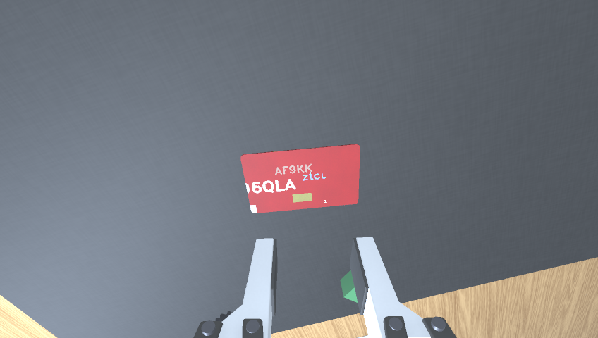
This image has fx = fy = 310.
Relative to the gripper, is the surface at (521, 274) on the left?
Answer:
no
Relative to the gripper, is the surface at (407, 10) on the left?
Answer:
no
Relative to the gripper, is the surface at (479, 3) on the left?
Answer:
no
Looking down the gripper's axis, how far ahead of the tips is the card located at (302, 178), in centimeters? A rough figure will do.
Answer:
Looks like 9 cm.
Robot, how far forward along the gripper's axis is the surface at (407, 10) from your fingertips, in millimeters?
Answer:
Around 89 mm forward.
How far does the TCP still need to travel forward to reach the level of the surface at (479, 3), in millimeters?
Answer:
Close to 90 mm.
